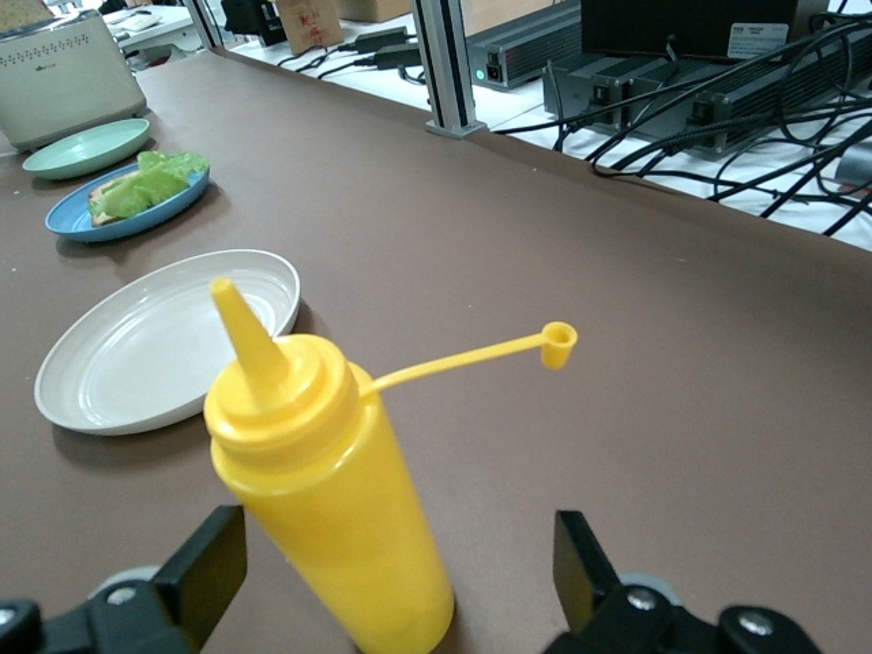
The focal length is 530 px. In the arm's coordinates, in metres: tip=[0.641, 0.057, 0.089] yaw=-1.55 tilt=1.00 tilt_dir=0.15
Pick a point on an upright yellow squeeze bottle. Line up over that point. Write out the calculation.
Upright yellow squeeze bottle: at (334, 506)
Spot straight below the gripper: (404, 521)
Error right in the picture: about -0.010 m
Error up in the picture: about -0.013 m, after correcting for the viewing angle (in raw pixels, the point is above the landing spot)
Picture right, in the arm's axes = (cos(yaw), sin(yaw)) = (cos(-1.55), sin(-1.55)) = (0.021, -1.000)
Picture up, in the arm's axes = (-sin(yaw), cos(yaw)) = (1.000, 0.021)
Move = error right * picture right + error up * picture up = -0.010 * (0.021, -1.000) + (-0.013) * (1.000, 0.021) = (-0.013, 0.010) m
Goal = tip + move = (0.641, 0.057) + (-0.013, 0.010) = (0.628, 0.067) m
Distance to move = sqrt((-0.013)^2 + 0.010^2) = 0.016 m
Lined up before moving (within 0.02 m)? 0.016 < 0.02, so yes
